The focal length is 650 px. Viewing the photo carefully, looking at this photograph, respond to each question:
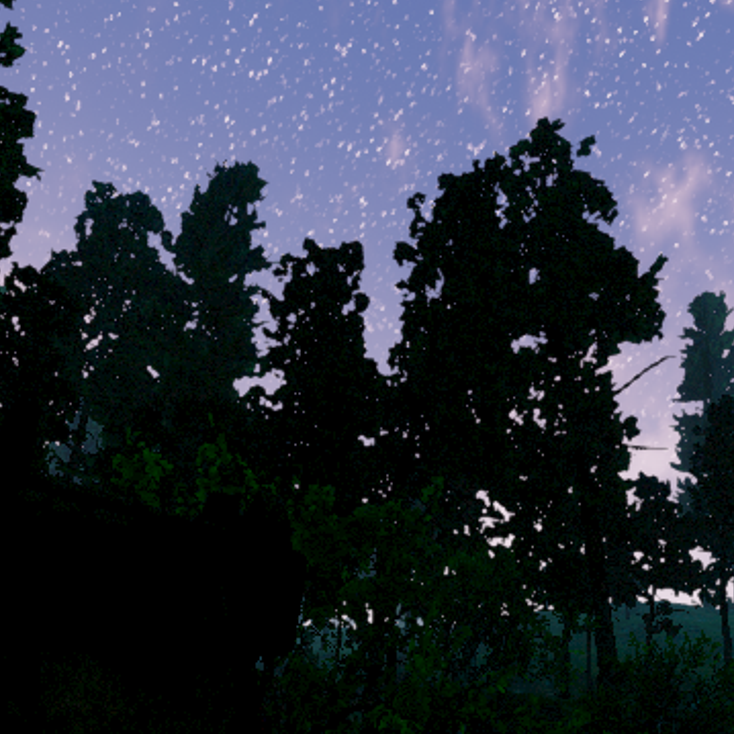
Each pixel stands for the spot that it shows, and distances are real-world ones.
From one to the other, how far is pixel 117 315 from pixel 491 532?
1863 inches

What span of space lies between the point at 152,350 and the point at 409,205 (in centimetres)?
3841

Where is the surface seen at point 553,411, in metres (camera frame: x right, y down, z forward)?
(12.22, 3.09, 43.43)

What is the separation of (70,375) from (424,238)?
132 feet

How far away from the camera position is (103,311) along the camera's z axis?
73809 mm

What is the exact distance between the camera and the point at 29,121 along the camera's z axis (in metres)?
37.8

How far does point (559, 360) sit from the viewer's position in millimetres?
50390

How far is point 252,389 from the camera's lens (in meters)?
44.1

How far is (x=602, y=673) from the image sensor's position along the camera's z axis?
128ft

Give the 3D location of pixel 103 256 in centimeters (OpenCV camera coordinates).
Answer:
(-2981, -1206, 7599)

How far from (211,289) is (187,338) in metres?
8.50

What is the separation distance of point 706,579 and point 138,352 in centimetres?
6268

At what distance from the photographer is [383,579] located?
7.16m

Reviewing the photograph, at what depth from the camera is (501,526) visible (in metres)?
51.9

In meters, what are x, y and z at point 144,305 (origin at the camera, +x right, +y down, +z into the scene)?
(-26.40, -6.91, 78.77)

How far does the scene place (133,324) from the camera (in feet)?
236

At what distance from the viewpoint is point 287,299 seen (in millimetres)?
44383
